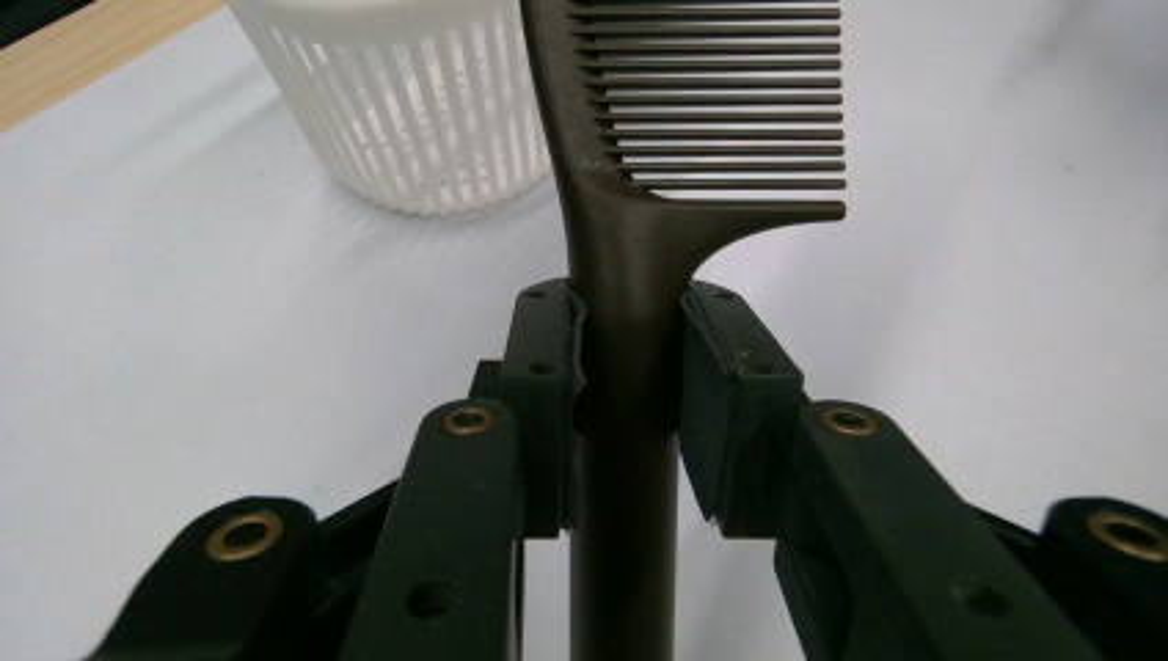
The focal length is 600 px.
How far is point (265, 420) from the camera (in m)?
0.19
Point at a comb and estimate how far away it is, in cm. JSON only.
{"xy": [687, 89], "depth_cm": 10.1}
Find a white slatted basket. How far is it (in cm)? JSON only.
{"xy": [400, 72], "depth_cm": 16.8}
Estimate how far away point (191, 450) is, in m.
0.18
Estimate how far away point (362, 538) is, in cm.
7.0
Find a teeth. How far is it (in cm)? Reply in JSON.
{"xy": [720, 119], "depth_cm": 10.1}
